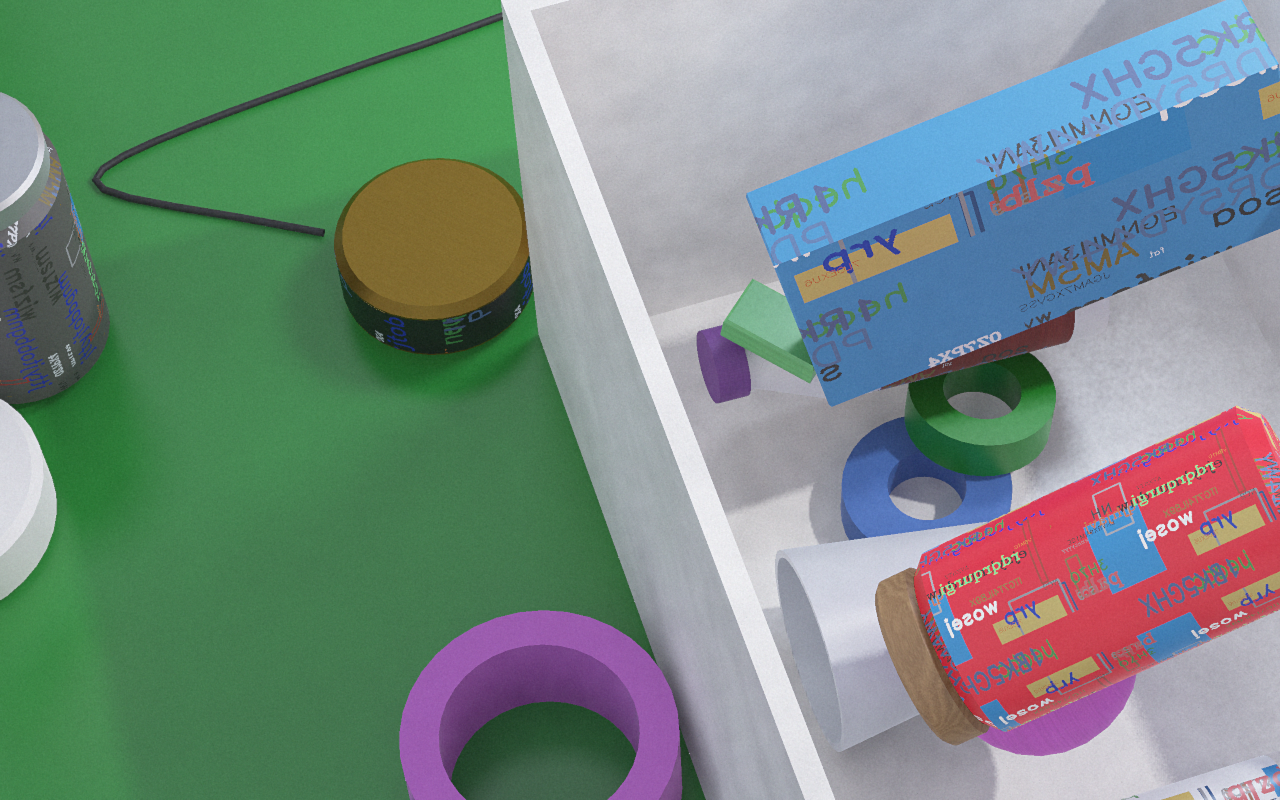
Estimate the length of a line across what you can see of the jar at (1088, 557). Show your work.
True size ≈ 6.6 cm
Opposite edges: (1057, 490), (1141, 670)
Size in pixels = √((1141 − 1057)² + (670 − 490)²) = 199 px
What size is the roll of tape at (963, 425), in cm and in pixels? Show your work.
True size ≈ 6.0 cm
Opposite edges: (912, 439), (1055, 403)
Size in pixels = √((1055 − 912)² + (439 − 403)²) = 147 px
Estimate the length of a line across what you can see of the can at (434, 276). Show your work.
True size ≈ 8.8 cm
Opposite edges: (421, 159), (443, 353)
Size in pixels = √((443 − 421)² + (353 − 159)²) = 195 px
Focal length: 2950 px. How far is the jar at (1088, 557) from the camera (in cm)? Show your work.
Depth = focal length × true size / size in pixels = 2950 × 6.6 / 199 = 97.8 cm
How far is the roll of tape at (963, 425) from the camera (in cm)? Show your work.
Depth = focal length × true size / size in pixels = 2950 × 6.0 / 147 = 120.4 cm
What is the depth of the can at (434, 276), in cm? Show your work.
Depth = focal length × true size / size in pixels = 2950 × 8.8 / 195 = 133.1 cm
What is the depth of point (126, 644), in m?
1.20
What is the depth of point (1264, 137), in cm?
106.8
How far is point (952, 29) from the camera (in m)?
1.17
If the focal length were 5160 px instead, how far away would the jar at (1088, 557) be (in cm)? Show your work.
Depth = focal length × true size / size in pixels = 5160 × 6.6 / 199 = 171.1 cm
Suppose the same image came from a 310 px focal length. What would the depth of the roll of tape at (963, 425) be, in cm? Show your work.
Depth = focal length × true size / size in pixels = 310 × 6.0 / 147 = 12.7 cm
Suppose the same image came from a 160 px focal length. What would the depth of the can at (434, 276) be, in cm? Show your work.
Depth = focal length × true size / size in pixels = 160 × 8.8 / 195 = 7.2 cm
